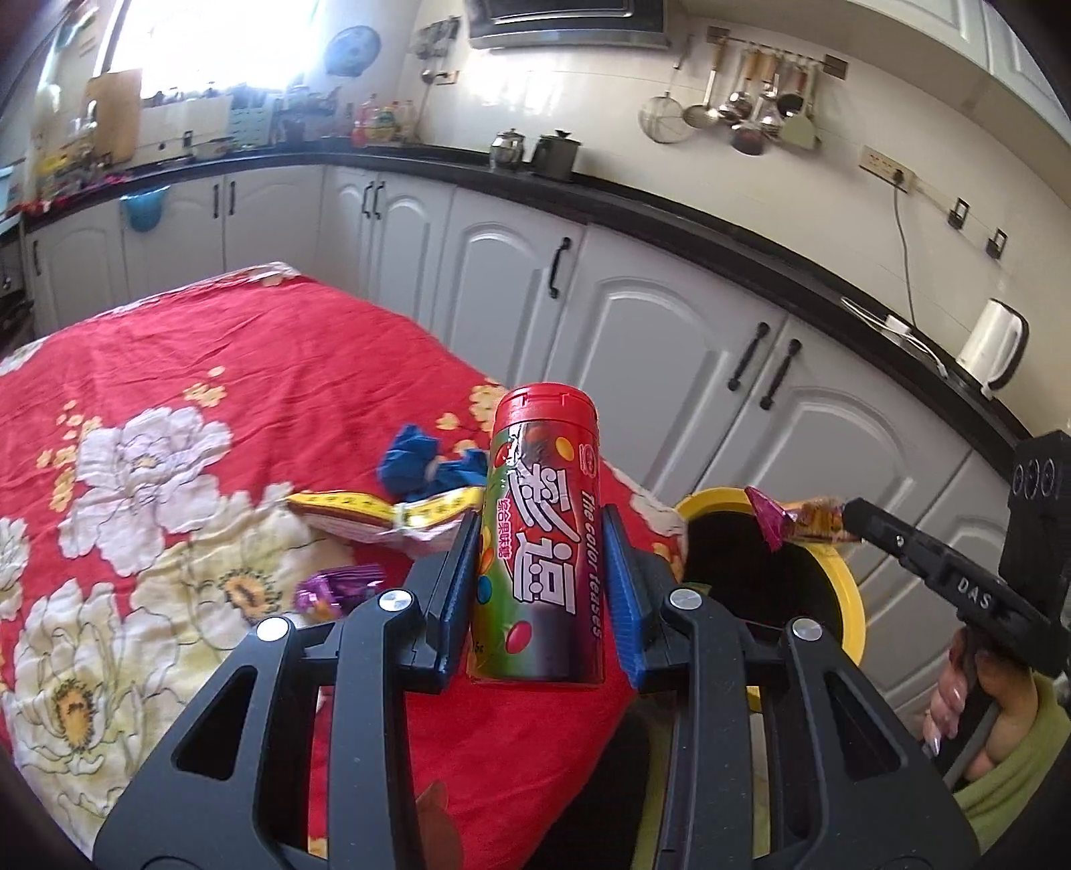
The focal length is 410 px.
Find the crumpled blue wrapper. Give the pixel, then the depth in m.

(428, 464), 0.263 metres

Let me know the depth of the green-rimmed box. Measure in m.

I don't see the green-rimmed box anywhere in the frame.

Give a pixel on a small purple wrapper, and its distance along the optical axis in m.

(337, 589), 0.175 metres

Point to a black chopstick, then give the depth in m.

I don't see any black chopstick in this image.

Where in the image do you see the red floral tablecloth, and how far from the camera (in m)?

(281, 374), 0.329 metres

